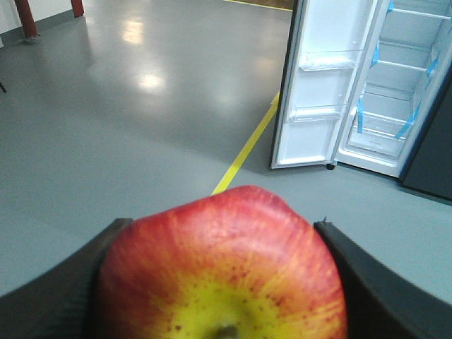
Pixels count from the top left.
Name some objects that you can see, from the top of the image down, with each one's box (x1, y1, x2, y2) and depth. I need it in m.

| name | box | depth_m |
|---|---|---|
| open refrigerator | [271, 0, 452, 177] | 1.700 |
| red pole | [14, 0, 38, 38] | 3.210 |

